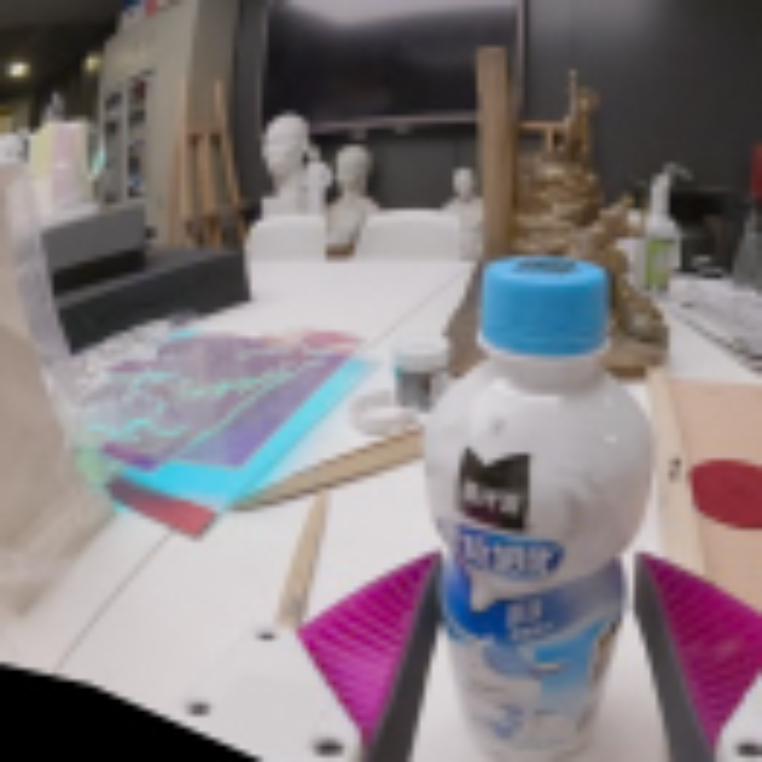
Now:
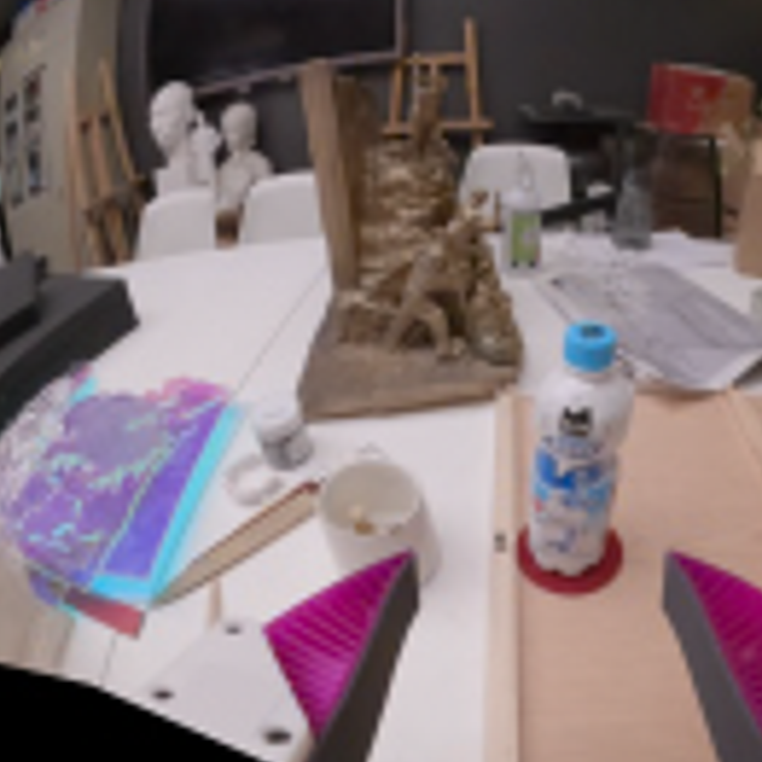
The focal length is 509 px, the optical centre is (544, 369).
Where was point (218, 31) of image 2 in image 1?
[336, 73]
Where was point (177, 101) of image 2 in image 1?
[293, 132]
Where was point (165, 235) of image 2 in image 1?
[274, 248]
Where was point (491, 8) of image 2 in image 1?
[603, 82]
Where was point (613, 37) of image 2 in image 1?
[717, 118]
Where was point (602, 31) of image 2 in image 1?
[706, 111]
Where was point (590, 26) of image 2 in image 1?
[695, 105]
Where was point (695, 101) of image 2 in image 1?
out of view
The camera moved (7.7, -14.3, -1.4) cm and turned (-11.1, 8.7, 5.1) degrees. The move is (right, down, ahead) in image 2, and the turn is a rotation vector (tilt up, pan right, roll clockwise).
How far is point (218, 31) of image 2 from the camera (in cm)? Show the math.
Match in image 1: (336, 73)
Lens distortion: too large to triangulate
Depth ~ 167.6 cm
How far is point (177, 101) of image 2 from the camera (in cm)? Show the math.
Match in image 1: (293, 132)
Lens distortion: too large to triangulate
Depth ~ 162.8 cm
